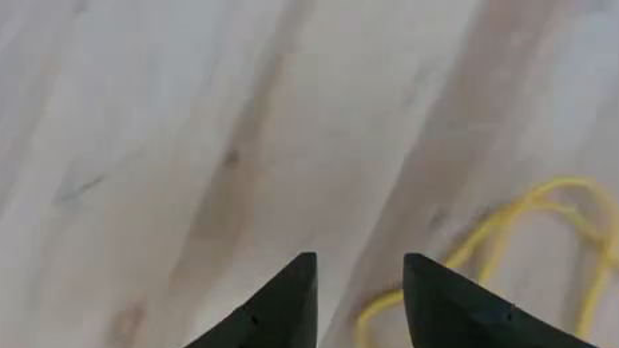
The distance from the camera to the spot at (344,284) is 0.133 meters.
As the crow flies, the spot at (70,339) to the spot at (26,26) is 0.090 meters.
As far as I can tell, the spot at (202,190) is 0.125 meters from the camera.
Along the camera's viewing axis, the spot at (70,339) is 0.131 meters out.
The camera sees the spot at (612,171) at a depth of 0.134 meters.
